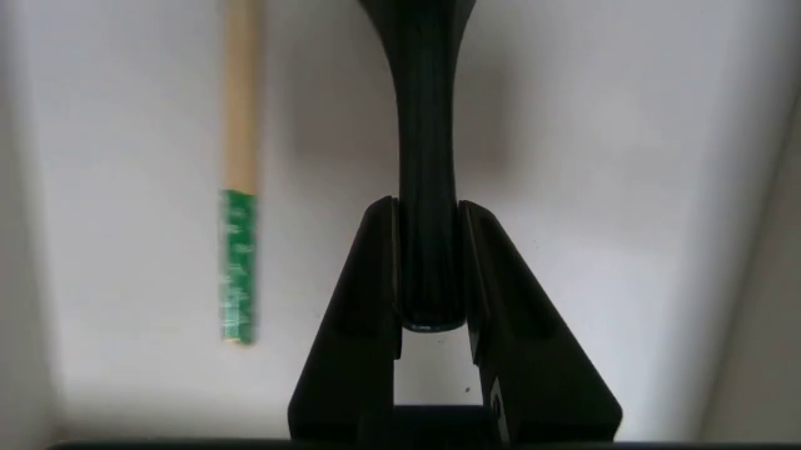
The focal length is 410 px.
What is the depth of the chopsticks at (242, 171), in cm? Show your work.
True span ≈ 1.7 cm
Edge pixels: (222, 171), (257, 172)
Span in pixels = √((257 − 222)² + (172 − 171)²) = 35 px
Distance = focal length × true span / span in pixels = 410 × 1.7 / 35 = 19.9 cm
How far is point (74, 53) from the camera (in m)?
0.182
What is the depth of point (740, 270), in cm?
18.5
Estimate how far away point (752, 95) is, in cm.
17.4
